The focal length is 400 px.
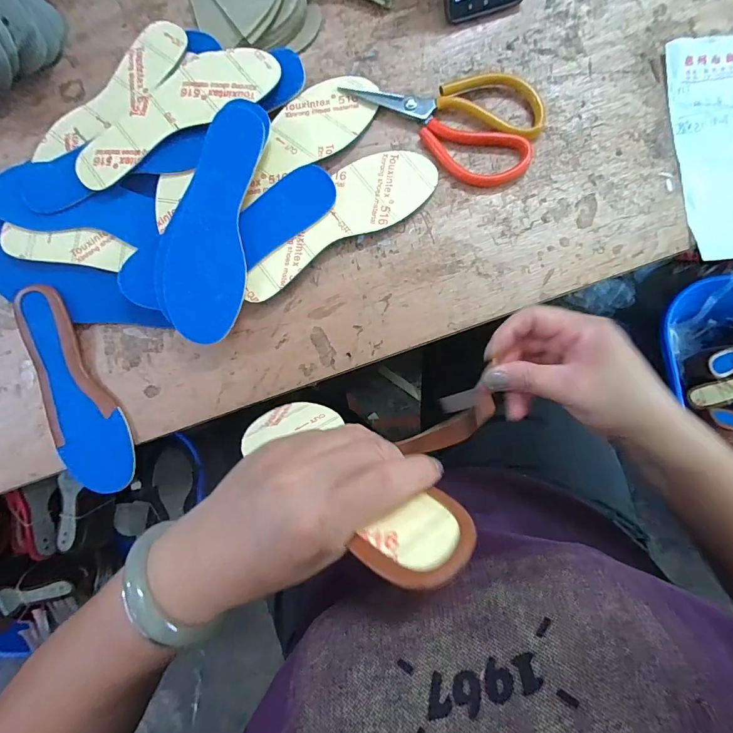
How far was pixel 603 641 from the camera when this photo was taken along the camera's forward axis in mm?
172

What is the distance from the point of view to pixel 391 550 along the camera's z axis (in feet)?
0.599

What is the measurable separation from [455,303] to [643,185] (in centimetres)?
19.8

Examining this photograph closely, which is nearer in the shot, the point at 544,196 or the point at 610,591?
the point at 610,591

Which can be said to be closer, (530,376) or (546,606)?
(546,606)

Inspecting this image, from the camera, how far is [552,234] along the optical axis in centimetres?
36.4

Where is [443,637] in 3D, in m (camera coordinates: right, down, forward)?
(0.037, 0.130, 0.192)

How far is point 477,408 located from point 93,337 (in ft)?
1.261

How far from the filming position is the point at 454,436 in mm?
312

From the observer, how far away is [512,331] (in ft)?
0.910

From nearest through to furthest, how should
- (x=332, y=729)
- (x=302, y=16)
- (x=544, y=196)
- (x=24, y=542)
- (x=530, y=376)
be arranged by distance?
(x=332, y=729), (x=530, y=376), (x=544, y=196), (x=302, y=16), (x=24, y=542)

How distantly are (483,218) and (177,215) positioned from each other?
0.285 meters

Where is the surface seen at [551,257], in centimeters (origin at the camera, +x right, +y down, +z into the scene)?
(16.7, -9.9, 36.2)

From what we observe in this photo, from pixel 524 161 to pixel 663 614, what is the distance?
35.7cm

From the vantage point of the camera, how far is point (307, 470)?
19.7cm

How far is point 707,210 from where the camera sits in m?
0.349

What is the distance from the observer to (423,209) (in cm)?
38.0

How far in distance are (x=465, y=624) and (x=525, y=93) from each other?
0.430 meters

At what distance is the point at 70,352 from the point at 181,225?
0.560 feet

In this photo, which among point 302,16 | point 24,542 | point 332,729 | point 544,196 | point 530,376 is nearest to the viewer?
point 332,729

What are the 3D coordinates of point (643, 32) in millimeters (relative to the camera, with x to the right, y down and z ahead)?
(260, -314, 376)

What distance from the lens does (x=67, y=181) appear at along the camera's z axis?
38.6 centimetres

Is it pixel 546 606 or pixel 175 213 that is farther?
pixel 175 213
